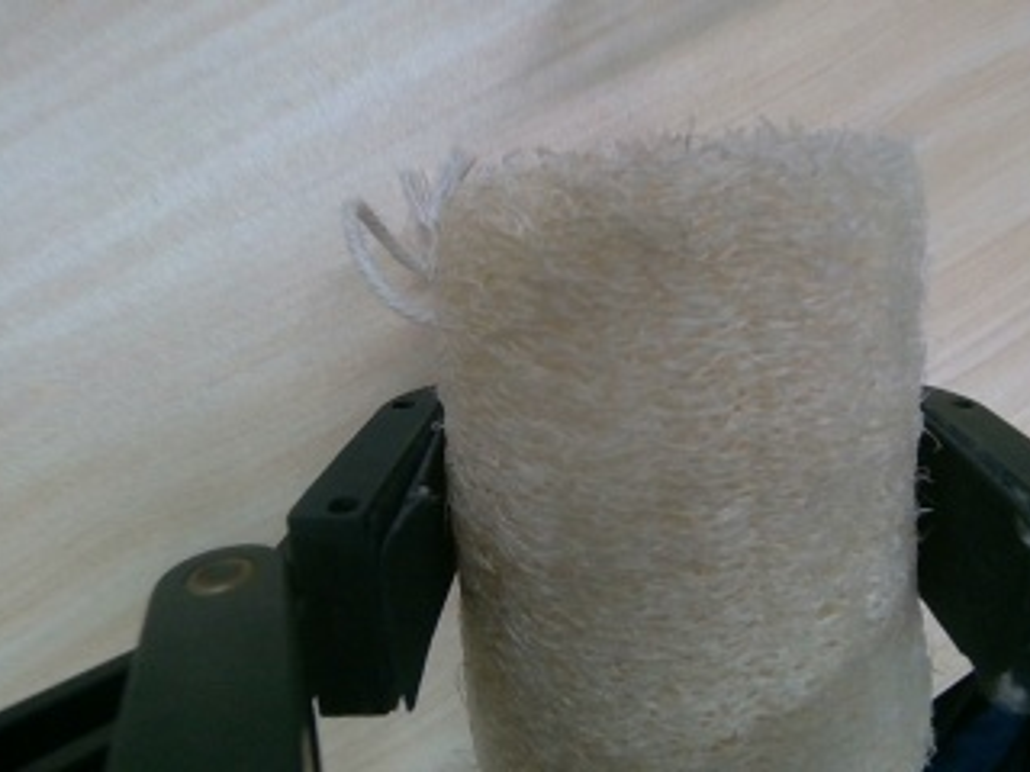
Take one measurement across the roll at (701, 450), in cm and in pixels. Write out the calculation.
Real span ≈ 5.1 cm
Endpoints: (448, 454), (915, 447)
Span in the image = √((915 - 448)² + (454 - 447)²) = 467 px
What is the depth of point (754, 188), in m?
0.063
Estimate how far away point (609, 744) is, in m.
0.072
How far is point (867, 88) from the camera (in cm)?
15.8
